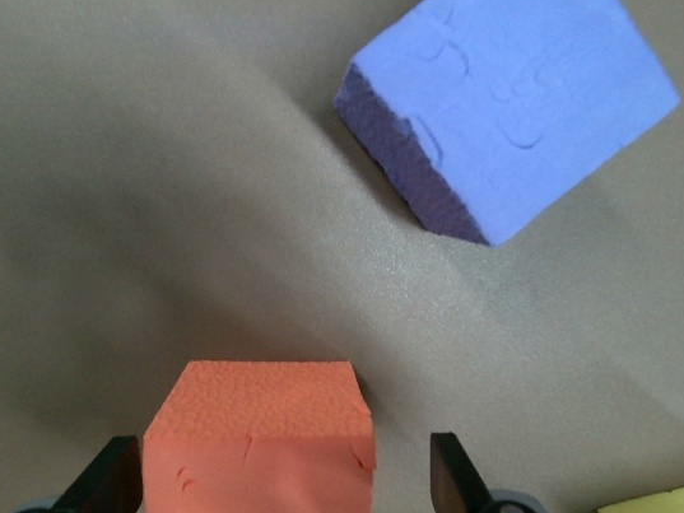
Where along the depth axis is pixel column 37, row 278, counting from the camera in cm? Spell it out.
Seventeen centimetres
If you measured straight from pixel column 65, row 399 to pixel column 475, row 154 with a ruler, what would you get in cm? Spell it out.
Sixteen centimetres
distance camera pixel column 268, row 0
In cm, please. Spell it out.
Sixteen centimetres
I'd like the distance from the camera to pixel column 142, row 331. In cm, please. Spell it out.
Seventeen centimetres
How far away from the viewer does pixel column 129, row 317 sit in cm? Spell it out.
Seventeen centimetres
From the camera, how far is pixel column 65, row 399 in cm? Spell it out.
Seventeen centimetres
